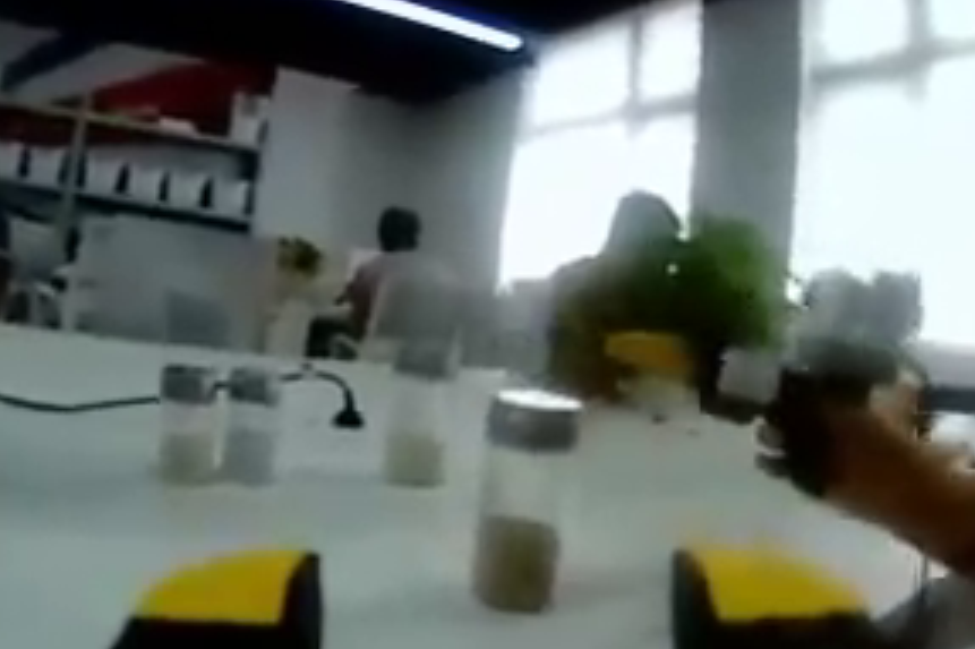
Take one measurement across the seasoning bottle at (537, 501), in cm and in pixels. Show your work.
True size ≈ 4.7 cm
Edges: (485, 495), (570, 505)
Apparent size = √((570 − 485)² + (505 − 495)²) = 86 px
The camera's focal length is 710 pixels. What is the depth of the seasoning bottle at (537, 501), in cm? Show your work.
Depth = focal length × true size / apparent size = 710 × 4.7 / 86 = 38.8 cm
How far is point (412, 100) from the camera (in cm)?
602.5
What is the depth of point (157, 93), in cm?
486.9
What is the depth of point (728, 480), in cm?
73.5
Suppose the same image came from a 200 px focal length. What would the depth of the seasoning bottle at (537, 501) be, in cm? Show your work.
Depth = focal length × true size / apparent size = 200 × 4.7 / 86 = 10.9 cm
